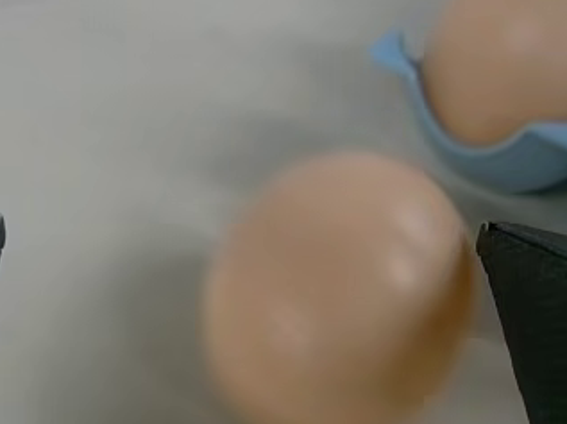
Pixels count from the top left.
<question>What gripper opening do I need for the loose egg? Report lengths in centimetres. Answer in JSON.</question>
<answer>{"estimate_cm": 4.4}</answer>
